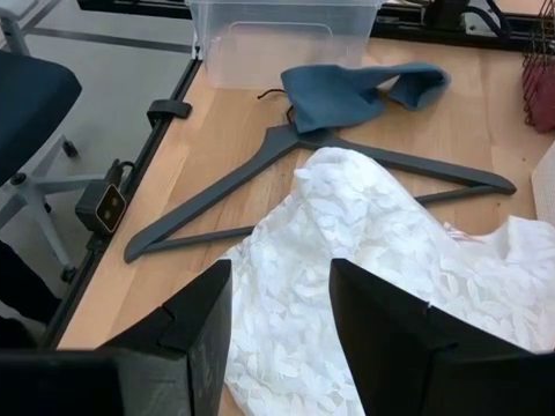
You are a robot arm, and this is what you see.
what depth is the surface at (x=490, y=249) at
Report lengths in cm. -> About 35.4 centimetres.
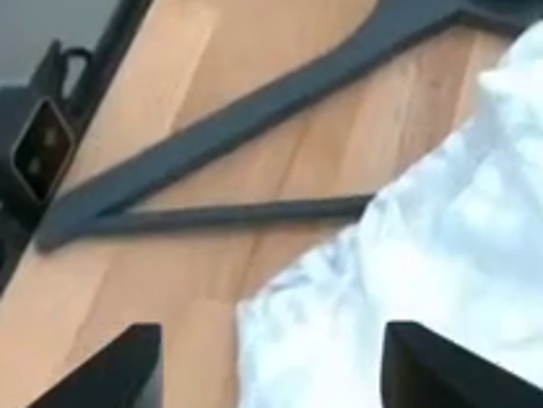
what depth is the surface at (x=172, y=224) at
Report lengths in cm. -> About 41.7 centimetres.
